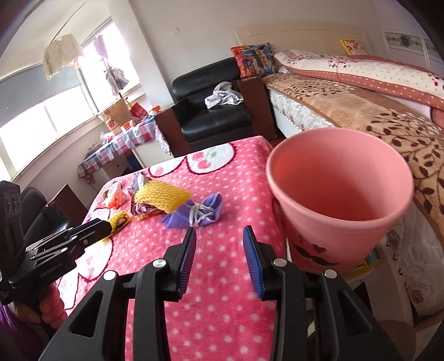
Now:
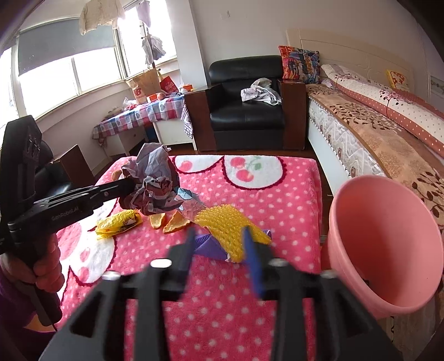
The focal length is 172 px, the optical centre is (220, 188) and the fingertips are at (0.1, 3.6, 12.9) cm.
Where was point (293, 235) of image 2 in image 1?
[243, 193]
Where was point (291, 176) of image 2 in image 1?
[241, 153]
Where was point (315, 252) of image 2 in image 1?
[261, 200]
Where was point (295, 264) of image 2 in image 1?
[245, 213]
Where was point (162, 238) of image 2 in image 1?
[146, 225]
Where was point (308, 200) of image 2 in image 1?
[253, 165]
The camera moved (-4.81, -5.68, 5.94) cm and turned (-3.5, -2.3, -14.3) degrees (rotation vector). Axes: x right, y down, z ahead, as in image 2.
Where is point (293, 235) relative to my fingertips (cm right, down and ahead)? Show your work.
Match in image 1: (243, 193)
Lens distortion: too large to triangulate
Depth by eye ≈ 19.3 cm
Right of the camera ≈ 9.0 cm
Down from the camera ≈ 5.8 cm
From the fingertips = (right, down, depth) - fingertips = (9.0, 5.8, 19.3) - (0.1, 3.6, 12.9) = (8.9, 2.2, 6.4) cm
Between the fingers? no
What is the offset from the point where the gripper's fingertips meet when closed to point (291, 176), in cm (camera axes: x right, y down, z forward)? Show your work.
Match in image 1: (241, 153)
Lens distortion: too large to triangulate
Depth by eye ≈ 27.5 cm
Right of the camera ≈ 12.2 cm
Down from the camera ≈ -2.2 cm
From the fingertips = (right, down, depth) - fingertips = (12.2, -2.2, 27.5) - (0.1, 3.6, 12.9) = (12.1, -5.8, 14.6) cm
Between the fingers? no
